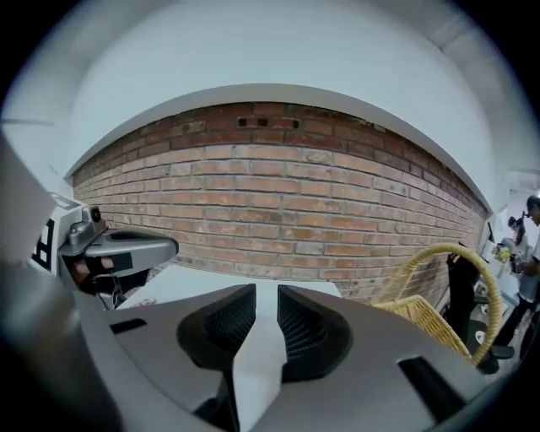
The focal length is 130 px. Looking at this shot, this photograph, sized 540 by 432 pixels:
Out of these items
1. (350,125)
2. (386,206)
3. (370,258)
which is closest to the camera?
(350,125)

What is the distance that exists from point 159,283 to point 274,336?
488 millimetres

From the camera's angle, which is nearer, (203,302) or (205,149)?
(203,302)

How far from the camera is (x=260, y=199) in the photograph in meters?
0.464

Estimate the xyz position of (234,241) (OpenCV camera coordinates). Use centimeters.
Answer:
(-13.6, 7.3, 50.7)

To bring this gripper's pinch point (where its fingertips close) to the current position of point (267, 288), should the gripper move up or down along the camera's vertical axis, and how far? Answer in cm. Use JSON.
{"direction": "down", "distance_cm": 20.9}

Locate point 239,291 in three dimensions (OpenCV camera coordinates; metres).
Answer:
(-0.022, 0.051, 0.089)

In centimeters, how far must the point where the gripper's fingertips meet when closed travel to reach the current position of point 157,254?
12.0

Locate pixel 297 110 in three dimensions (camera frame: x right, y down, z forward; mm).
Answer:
(107, -419, 377)

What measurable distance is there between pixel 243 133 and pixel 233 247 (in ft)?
1.466

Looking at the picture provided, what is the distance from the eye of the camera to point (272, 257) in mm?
515

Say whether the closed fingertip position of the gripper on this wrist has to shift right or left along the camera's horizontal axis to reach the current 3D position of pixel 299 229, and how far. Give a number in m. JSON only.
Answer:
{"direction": "right", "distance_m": 0.124}

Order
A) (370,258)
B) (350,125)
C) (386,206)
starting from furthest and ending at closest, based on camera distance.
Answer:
(370,258) → (386,206) → (350,125)

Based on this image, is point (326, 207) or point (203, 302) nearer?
point (203, 302)

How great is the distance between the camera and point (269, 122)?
0.395 m

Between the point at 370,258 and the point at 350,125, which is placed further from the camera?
the point at 370,258

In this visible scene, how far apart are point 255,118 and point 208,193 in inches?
13.25

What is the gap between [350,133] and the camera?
385mm

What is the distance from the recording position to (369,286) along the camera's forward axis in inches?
20.91

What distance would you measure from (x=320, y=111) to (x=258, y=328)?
0.766 metres

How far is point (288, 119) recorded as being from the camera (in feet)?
1.273

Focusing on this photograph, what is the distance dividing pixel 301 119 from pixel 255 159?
231mm

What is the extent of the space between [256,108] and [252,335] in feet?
2.462

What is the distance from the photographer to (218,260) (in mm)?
532

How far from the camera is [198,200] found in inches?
18.72

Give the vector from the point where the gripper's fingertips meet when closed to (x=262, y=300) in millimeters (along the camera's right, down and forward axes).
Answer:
(-14, 225, 315)

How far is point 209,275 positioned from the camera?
1.725 ft
